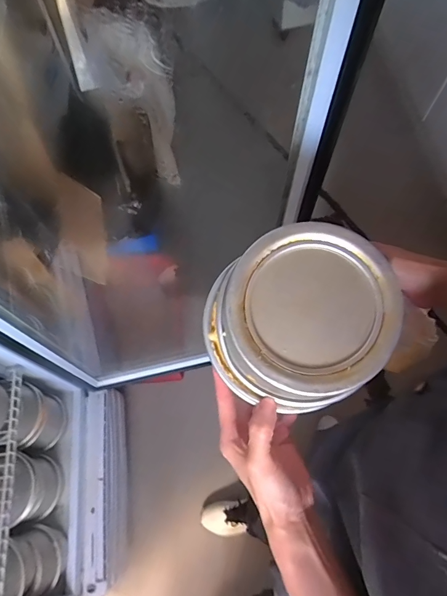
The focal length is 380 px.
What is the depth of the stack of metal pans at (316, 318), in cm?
33.0
